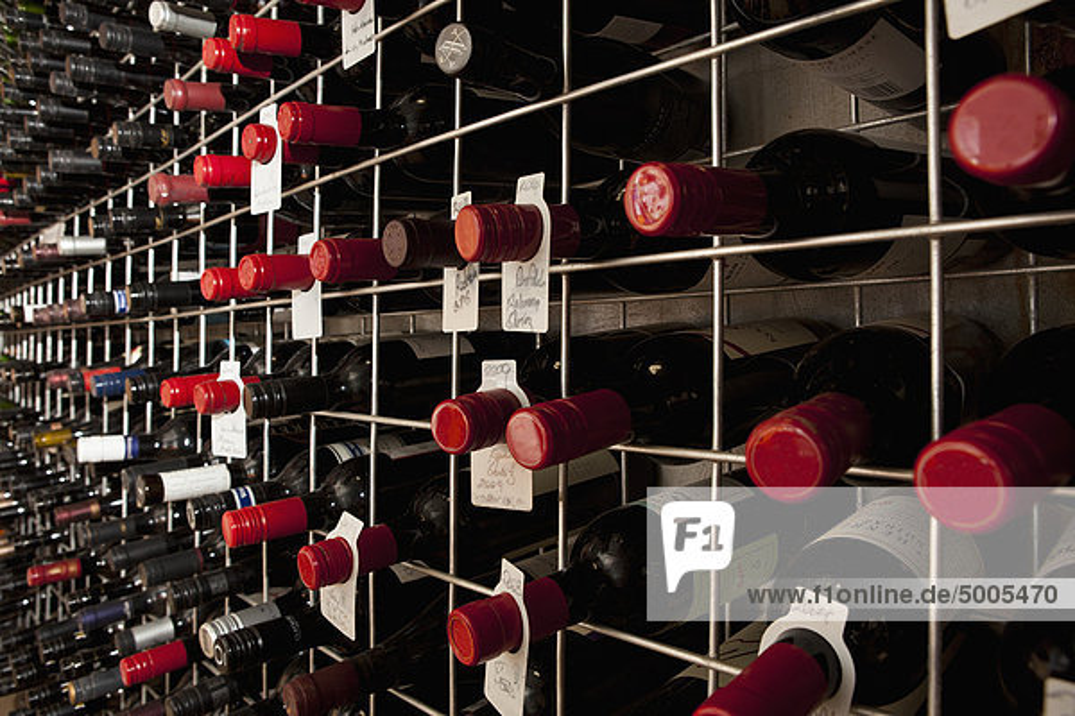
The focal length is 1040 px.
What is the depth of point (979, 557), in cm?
42.7
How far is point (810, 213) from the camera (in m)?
0.492
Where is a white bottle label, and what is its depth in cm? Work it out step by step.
Position in the image: (909, 537)
Edge pixels: (848, 518), (982, 564)
Apparent size = √((982 − 848)² + (564 − 518)²) = 142 px
True size ≈ 5.9 cm
Distance = focal length × true size ÷ apparent size = 1040 × 5.9 ÷ 142 = 43.2 cm
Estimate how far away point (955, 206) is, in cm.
50.4
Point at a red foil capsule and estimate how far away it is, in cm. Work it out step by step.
Position in the image: (694, 201)
Edge pixels: (624, 197), (767, 203)
Apparent size = √((767 − 624)² + (203 − 197)²) = 143 px
True size ≈ 5.8 cm
Distance = focal length × true size ÷ apparent size = 1040 × 5.8 ÷ 143 = 42.2 cm
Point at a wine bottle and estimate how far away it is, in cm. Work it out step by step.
Position in the image: (810, 204)
Edge pixels: (627, 194), (979, 215)
Apparent size = √((979 − 627)² + (215 − 194)²) = 353 px
True size ≈ 16.8 cm
Distance = focal length × true size ÷ apparent size = 1040 × 16.8 ÷ 353 = 49.5 cm
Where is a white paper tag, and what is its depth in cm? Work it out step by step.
Position in the image: (529, 272)
Edge pixels: (522, 332), (536, 174)
Apparent size = √((536 − 522)² + (332 − 174)²) = 159 px
True size ≈ 8.2 cm
Distance = focal length × true size ÷ apparent size = 1040 × 8.2 ÷ 159 = 53.6 cm
